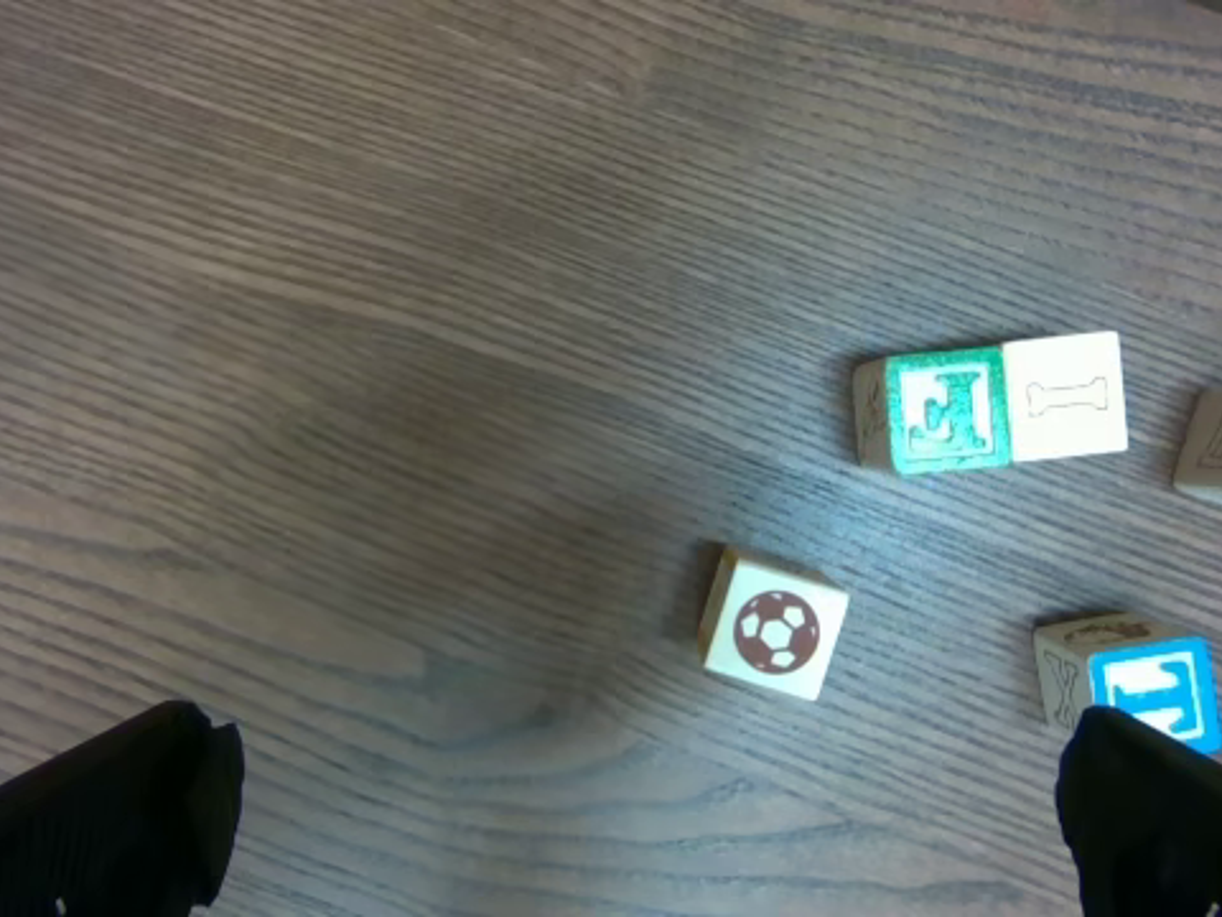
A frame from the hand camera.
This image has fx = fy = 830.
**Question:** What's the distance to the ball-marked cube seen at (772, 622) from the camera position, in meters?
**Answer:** About 0.211 meters.

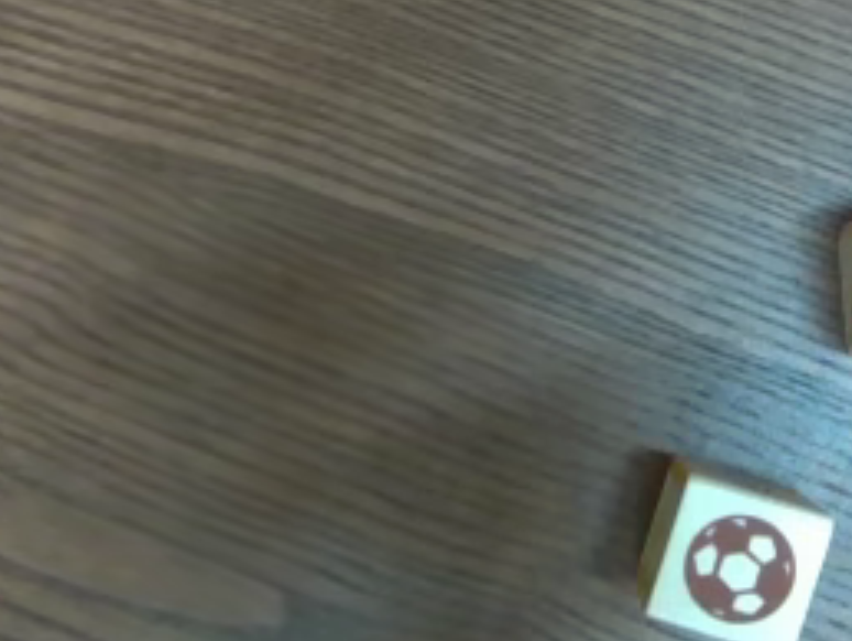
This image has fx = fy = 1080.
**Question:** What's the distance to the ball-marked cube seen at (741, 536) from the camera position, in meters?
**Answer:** About 0.210 meters.

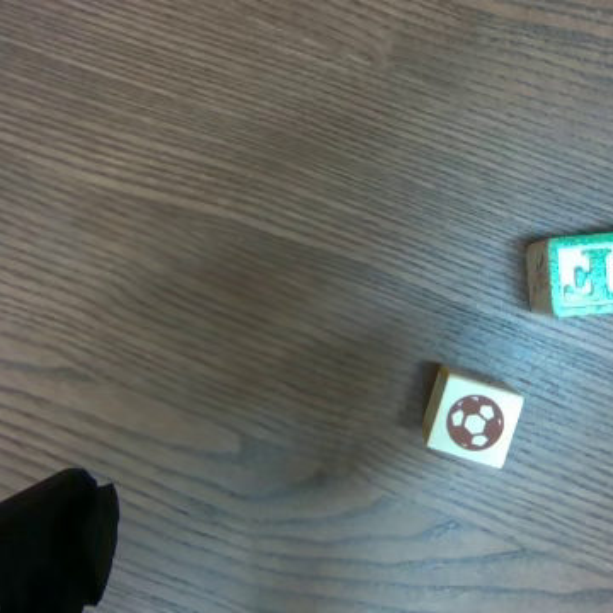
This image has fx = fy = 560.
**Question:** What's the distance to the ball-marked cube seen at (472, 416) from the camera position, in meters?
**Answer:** About 0.211 meters.

